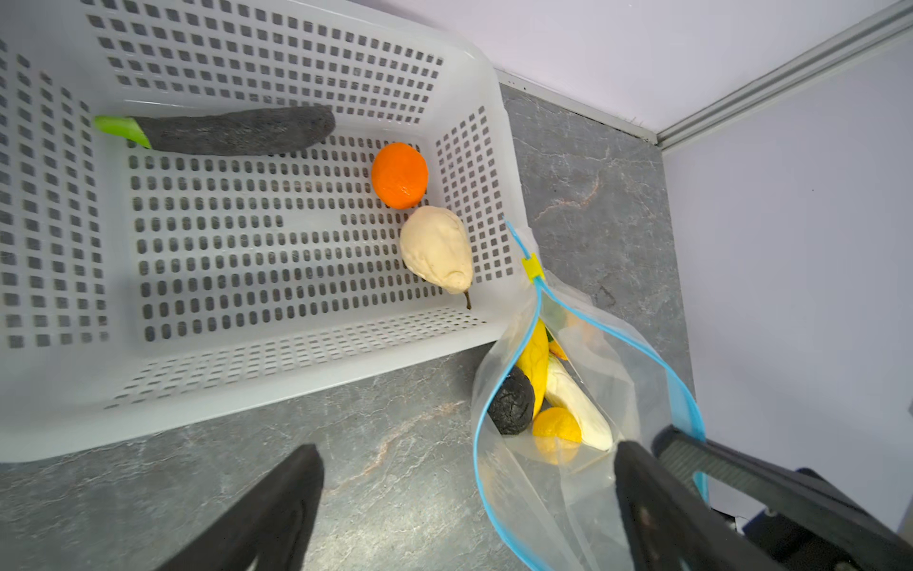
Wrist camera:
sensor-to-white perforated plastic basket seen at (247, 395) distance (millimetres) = 188
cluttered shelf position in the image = no cluttered shelf in view
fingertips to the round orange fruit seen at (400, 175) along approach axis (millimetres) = 263
